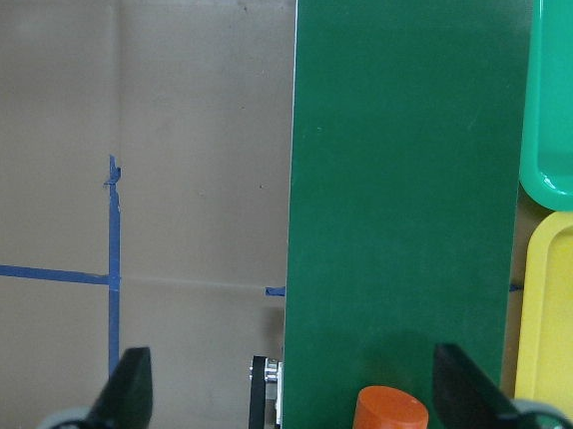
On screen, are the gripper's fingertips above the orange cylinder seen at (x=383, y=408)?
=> Yes.
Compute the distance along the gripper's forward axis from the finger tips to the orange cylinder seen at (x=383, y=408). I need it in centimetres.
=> ~13.3 cm.
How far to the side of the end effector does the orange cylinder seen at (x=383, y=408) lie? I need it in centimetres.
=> Right: 7.1 cm.
